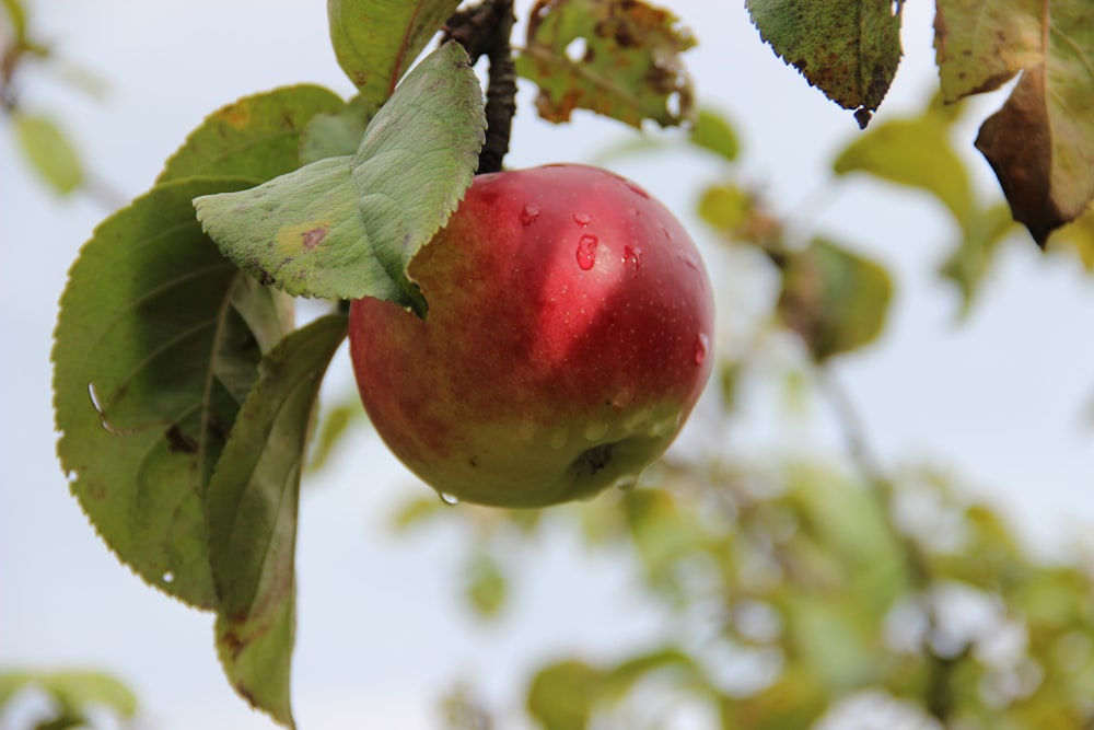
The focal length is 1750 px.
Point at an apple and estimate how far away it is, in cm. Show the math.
Location: (539, 342)
Opposite edges: (398, 456), (681, 227)
Size in the image = √((681 − 398)² + (456 − 227)²) = 364 px
Actual size ≈ 6.8 cm
Distance = focal length × actual size / size in the image = 1750 × 6.8 / 364 = 32.7 cm
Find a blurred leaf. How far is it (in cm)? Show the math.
Location: (158, 378)
Opposite edges: (144, 578), (167, 184)
Size in the image = √((167 − 144)² + (578 − 184)²) = 395 px
Actual size ≈ 8.1 cm
Distance = focal length × actual size / size in the image = 1750 × 8.1 / 395 = 35.9 cm
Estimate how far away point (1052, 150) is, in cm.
30.0
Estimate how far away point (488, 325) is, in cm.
31.8
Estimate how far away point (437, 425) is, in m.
0.327
